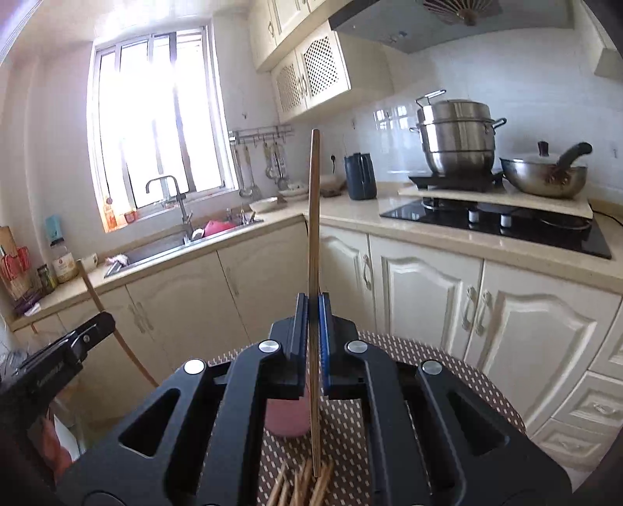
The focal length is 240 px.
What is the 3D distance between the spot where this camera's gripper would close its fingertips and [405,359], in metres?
0.300

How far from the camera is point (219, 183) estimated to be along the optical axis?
5.037 ft

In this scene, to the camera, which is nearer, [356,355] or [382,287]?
[356,355]

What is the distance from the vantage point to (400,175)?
1307mm

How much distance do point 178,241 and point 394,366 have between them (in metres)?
1.475

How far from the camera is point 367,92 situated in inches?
40.78

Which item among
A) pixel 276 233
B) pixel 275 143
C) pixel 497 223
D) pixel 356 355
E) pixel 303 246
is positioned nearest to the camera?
pixel 356 355

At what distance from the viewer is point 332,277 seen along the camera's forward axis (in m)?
1.121

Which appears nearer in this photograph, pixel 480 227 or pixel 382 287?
pixel 480 227

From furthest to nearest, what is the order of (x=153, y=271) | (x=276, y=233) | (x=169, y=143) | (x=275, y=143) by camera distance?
(x=275, y=143)
(x=169, y=143)
(x=276, y=233)
(x=153, y=271)

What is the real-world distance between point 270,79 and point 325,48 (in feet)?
2.185

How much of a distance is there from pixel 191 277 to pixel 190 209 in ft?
2.041

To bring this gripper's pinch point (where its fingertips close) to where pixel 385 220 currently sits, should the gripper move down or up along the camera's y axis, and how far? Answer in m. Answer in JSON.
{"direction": "up", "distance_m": 0.101}

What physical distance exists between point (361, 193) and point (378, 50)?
2.721 feet

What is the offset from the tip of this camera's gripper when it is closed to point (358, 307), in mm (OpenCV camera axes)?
(197, 263, 883)

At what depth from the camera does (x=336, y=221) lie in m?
0.930

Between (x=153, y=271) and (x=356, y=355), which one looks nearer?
(x=356, y=355)

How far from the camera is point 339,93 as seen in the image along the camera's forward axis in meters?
1.018

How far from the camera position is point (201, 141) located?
1.413 m

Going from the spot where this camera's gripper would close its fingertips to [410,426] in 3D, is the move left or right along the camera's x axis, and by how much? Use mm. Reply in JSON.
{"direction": "right", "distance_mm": 23}

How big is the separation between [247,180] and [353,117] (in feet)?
2.671

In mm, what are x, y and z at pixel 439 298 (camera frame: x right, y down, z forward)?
(371, 176, 627)

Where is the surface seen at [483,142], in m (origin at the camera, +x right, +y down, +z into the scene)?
(0.540, -0.308, 0.576)

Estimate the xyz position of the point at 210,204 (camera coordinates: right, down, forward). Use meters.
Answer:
(-0.651, -0.217, 1.417)

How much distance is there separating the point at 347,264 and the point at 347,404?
0.717 metres

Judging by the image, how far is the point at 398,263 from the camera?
0.734m

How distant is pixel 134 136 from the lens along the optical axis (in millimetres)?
1149
